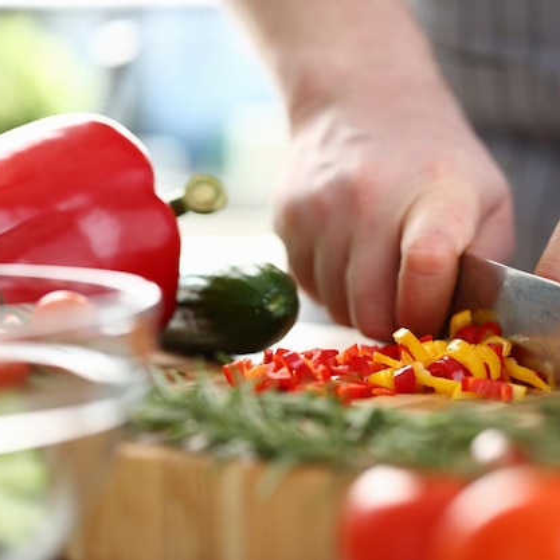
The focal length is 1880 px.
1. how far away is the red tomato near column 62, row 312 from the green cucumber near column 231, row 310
336 millimeters
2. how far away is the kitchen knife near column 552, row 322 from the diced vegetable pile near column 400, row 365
83 millimeters
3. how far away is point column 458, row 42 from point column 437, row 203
361 millimeters
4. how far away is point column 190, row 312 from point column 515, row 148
439 millimeters
